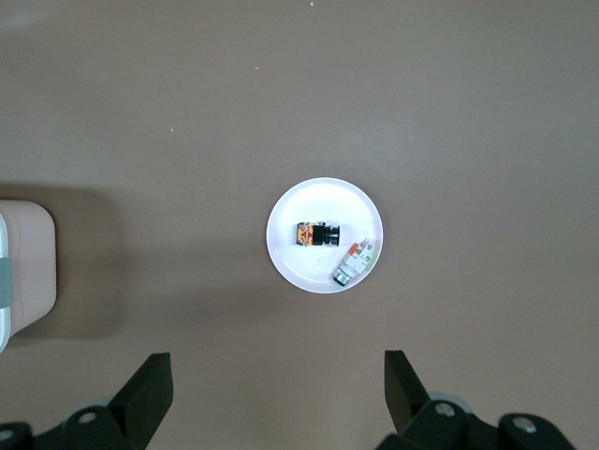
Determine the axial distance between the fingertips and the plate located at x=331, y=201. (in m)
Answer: 0.424 metres.
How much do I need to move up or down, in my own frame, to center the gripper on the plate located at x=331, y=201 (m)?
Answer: 0.051 metres up.
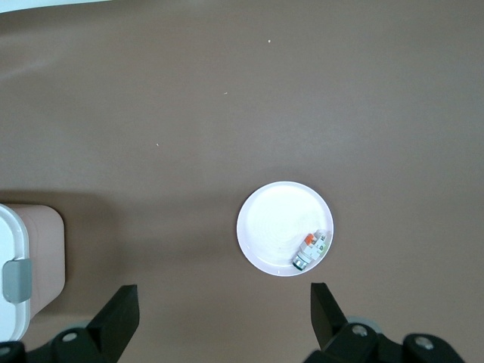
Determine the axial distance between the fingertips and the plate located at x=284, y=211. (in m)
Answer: 0.403 metres.
